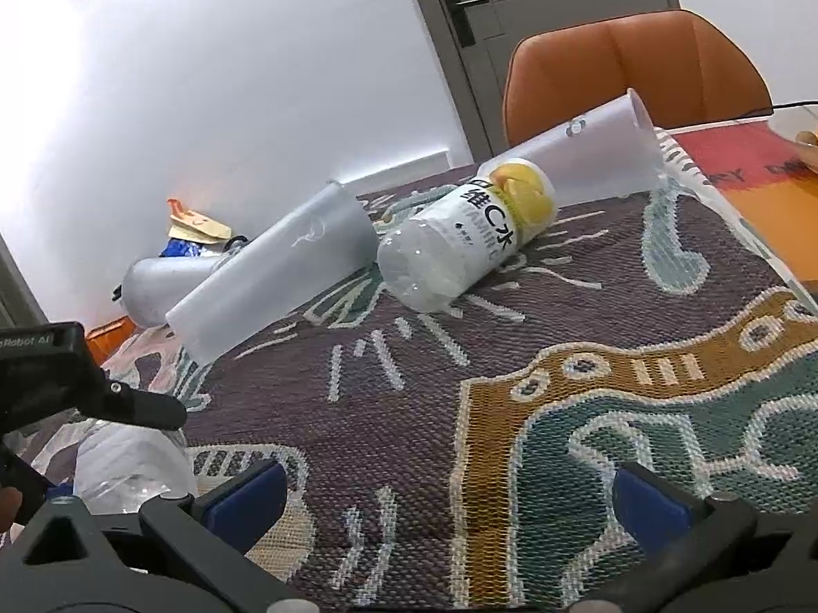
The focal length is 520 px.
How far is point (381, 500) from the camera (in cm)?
21.3
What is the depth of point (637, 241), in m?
0.319
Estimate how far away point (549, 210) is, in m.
0.358
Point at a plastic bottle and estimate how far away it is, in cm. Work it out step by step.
Location: (471, 229)
Edge pixels: (440, 198), (495, 267)
Apparent span = sqrt((495 - 440)^2 + (267 - 198)^2) = 88 px
Physical span: about 5.8 cm
Depth = focal length * physical span / apparent span = 520 * 5.8 / 88 = 34.3 cm
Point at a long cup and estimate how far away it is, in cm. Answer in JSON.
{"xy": [321, 242], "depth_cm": 40.3}
